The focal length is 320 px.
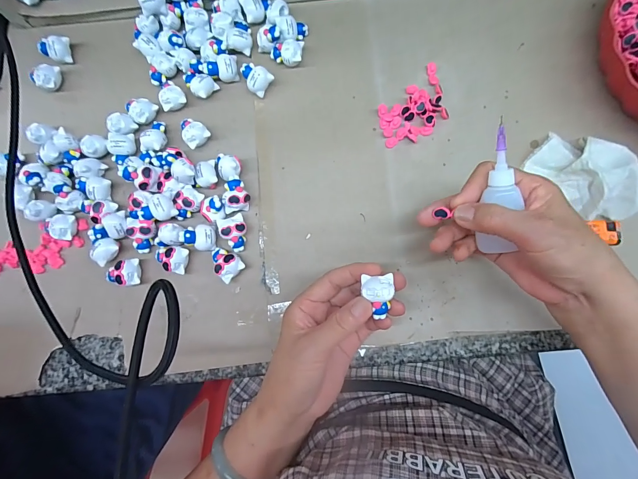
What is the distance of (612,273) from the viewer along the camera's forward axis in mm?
208

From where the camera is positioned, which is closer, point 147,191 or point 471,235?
point 471,235

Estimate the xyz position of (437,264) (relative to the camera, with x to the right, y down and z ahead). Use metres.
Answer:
(0.114, 0.024, 0.308)

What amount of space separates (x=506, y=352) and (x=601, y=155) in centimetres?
20.2

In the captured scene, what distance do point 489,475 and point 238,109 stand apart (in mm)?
373

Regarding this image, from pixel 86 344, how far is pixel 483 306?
387 mm

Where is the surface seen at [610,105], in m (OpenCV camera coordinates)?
(0.293, -0.135, 0.322)

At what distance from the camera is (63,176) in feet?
1.07

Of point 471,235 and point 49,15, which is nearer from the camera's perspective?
point 471,235

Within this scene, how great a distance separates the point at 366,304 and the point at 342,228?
3.77 inches

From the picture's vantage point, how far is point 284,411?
0.799ft

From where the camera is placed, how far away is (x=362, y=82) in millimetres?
338

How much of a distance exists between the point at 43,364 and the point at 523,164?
51.2 centimetres

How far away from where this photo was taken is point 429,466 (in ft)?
0.68

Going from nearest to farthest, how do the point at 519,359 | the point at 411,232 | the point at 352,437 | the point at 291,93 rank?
the point at 352,437 → the point at 411,232 → the point at 291,93 → the point at 519,359

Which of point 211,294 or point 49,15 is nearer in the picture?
point 211,294

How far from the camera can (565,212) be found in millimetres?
222

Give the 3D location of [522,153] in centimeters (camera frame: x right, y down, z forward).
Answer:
(20.7, -8.8, 32.5)

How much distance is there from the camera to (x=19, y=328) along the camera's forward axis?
12.73 inches

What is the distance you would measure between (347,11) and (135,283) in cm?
36.1

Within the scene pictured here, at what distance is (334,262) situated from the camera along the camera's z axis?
1.033ft

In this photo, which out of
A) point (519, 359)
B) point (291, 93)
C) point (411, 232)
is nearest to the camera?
point (411, 232)

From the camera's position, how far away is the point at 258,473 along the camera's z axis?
247 millimetres
